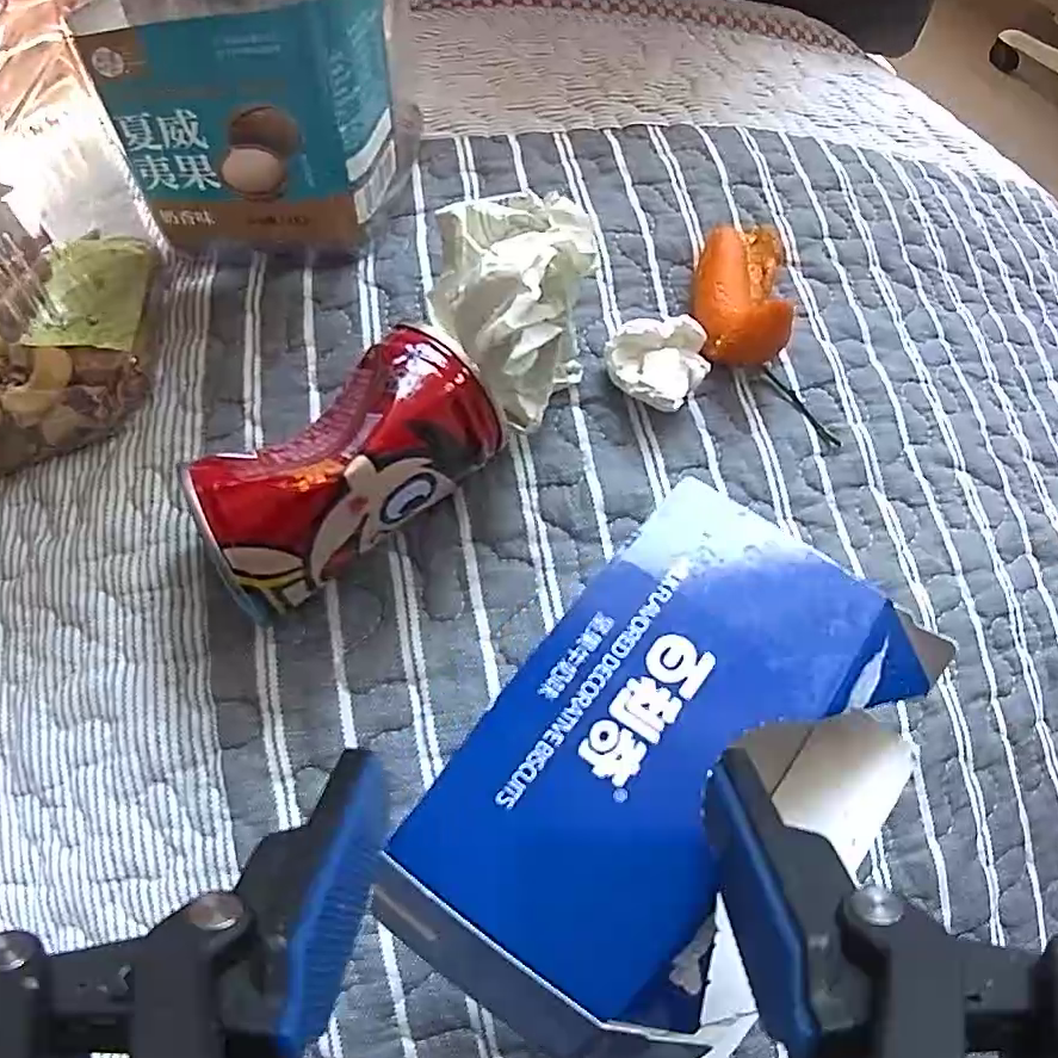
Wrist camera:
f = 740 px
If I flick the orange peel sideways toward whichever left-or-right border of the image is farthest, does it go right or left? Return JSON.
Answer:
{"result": "left"}
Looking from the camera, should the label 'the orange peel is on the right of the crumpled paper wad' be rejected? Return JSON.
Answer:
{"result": "no"}
